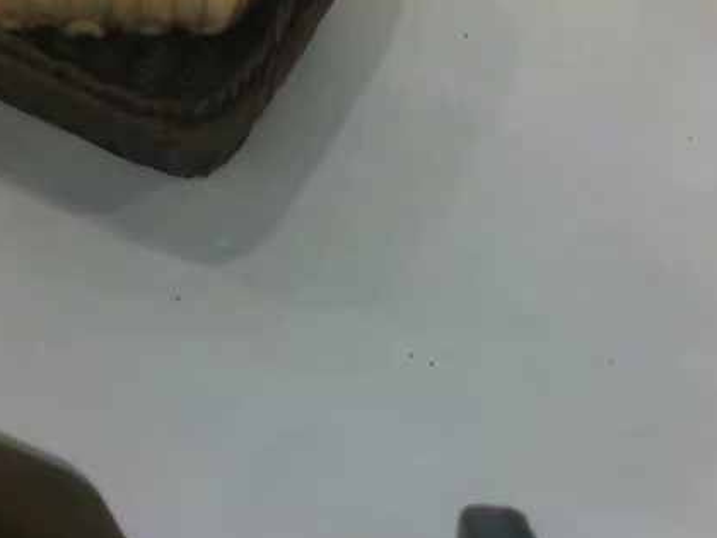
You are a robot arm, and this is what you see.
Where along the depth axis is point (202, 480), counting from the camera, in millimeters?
Close to 425 mm.

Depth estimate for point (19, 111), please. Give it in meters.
0.503 m from the camera.

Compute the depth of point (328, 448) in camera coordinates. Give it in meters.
0.435 m.

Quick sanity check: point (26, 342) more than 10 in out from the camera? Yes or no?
Yes

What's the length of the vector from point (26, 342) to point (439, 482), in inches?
I'd say 7.4 in.

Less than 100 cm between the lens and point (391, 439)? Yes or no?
Yes

